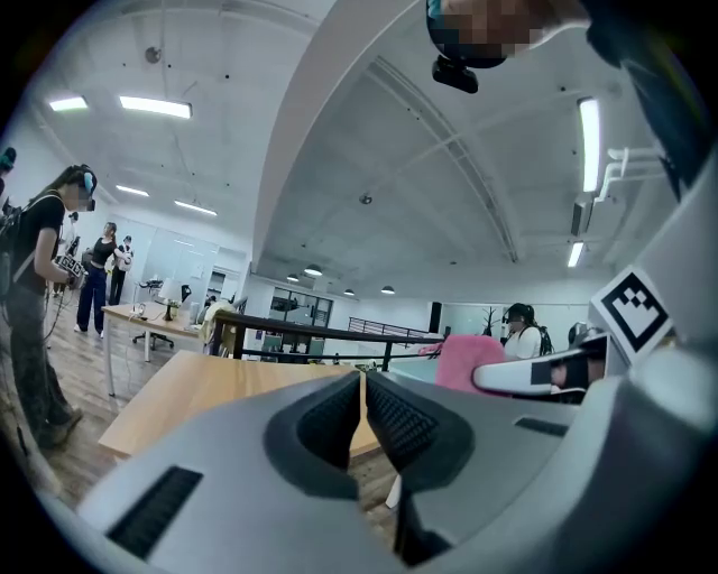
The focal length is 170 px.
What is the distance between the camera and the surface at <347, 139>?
Approximately 1.98 m.
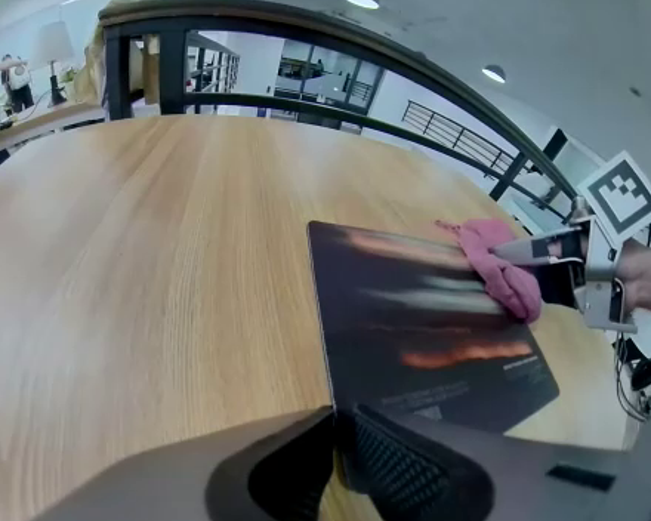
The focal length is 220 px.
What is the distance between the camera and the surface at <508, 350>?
Approximately 0.16 m.
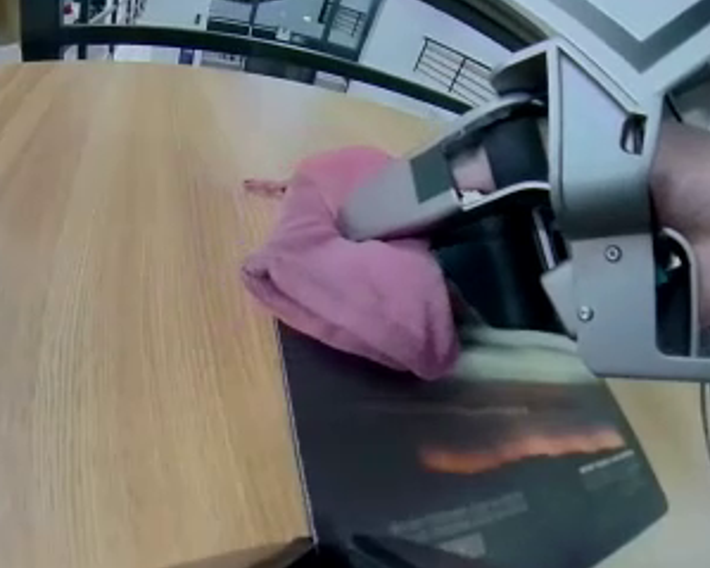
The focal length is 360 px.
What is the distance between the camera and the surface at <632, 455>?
Approximately 0.19 m.
